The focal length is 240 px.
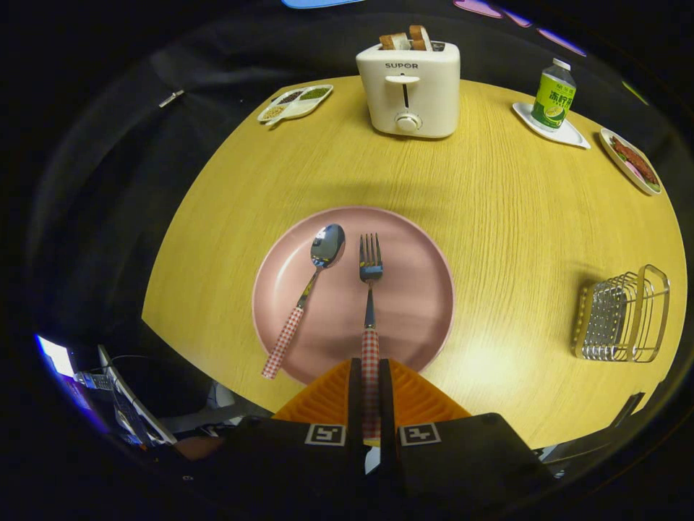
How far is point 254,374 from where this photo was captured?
0.249 metres

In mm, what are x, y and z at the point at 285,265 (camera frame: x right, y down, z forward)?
(-72, 7, 271)

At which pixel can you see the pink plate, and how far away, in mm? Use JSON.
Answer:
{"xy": [410, 304], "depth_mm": 220}

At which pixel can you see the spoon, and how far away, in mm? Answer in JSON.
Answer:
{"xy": [309, 289], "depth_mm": 248}

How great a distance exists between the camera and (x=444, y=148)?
0.938 ft

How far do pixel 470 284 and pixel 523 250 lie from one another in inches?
3.10

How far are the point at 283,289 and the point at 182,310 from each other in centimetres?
21.8

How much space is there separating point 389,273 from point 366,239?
49mm

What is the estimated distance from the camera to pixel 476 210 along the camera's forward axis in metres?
0.239

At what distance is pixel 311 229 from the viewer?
10.64 inches

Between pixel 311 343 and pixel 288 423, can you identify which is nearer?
pixel 288 423

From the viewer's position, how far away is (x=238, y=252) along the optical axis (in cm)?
31.7

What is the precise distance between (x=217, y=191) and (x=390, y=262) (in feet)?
1.198

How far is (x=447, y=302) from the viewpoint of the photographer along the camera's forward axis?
0.650 ft

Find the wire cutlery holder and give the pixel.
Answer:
(624, 315)

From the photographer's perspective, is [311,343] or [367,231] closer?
[311,343]

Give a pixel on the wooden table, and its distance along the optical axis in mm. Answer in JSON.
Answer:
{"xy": [497, 217], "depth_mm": 228}

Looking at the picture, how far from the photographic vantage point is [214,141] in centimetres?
72.3

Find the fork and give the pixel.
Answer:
(370, 289)

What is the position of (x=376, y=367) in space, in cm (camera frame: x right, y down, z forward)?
(1.7, 7.5, 13.0)

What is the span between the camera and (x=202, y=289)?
0.317 meters
